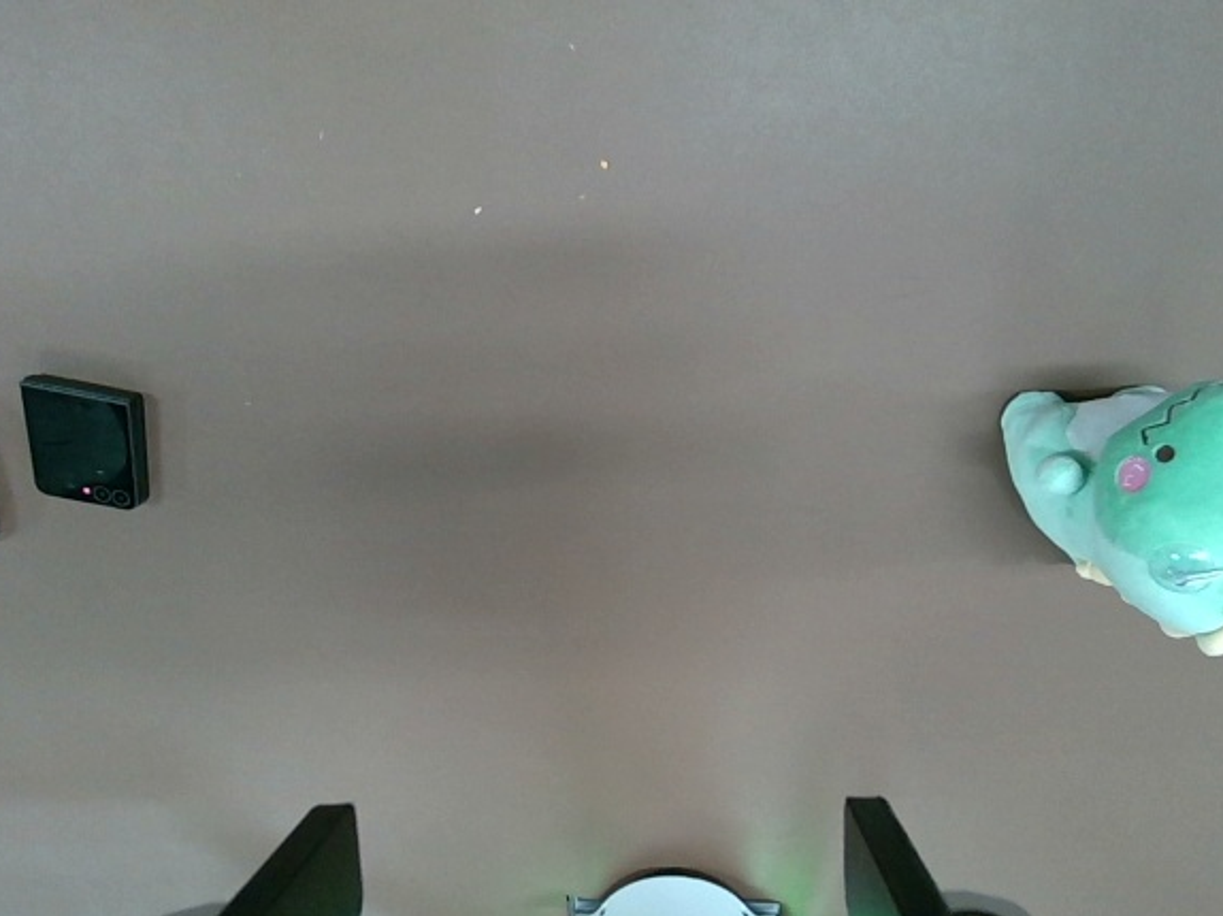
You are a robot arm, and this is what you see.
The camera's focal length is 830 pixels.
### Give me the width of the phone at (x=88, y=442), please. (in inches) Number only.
3.0

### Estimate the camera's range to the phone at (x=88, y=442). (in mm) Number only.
547

